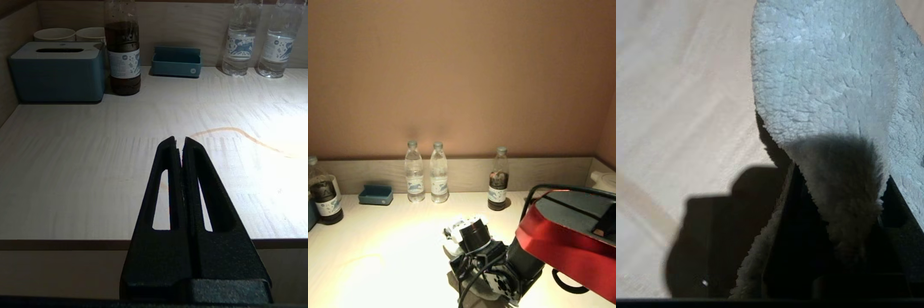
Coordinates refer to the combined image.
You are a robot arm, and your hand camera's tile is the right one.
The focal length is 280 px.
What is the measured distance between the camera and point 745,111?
0.422ft

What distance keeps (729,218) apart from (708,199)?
0.039ft

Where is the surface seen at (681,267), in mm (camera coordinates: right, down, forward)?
(-35, 46, 119)

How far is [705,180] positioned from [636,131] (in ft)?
0.116

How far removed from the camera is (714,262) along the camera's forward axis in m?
0.119

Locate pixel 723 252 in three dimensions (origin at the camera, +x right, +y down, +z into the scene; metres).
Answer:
(-0.019, 0.041, 0.120)

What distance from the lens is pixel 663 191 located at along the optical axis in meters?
0.123

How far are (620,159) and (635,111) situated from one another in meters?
0.021

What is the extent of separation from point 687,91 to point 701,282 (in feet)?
0.268

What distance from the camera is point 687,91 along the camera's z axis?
13.0 cm

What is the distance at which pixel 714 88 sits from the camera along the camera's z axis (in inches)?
5.13

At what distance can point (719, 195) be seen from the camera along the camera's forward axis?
12.3 centimetres

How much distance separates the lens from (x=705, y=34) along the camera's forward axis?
0.441 ft

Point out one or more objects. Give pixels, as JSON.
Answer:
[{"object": "light blue fluffy cloth", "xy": [842, 85]}]

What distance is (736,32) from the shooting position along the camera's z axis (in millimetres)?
135
